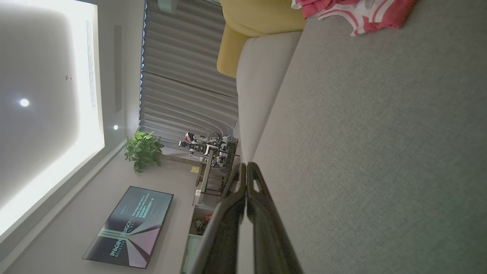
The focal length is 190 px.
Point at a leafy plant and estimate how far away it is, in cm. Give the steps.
Location: (144, 145)
Opposite edges: (140, 172), (146, 134)
Span in the image = sqrt((146 - 140)^2 + (172 - 134)^2) = 38 px
Actual span: about 73.4 cm
Distance from the camera = focal length * actual span / span in the image = 190 * 73.4 / 38 = 367.0 cm
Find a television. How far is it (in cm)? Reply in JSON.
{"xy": [122, 246], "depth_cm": 228.2}
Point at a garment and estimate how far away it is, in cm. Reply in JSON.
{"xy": [371, 15], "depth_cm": 18.4}
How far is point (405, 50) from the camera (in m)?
0.157
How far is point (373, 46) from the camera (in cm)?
19.1
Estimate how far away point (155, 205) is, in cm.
291.2
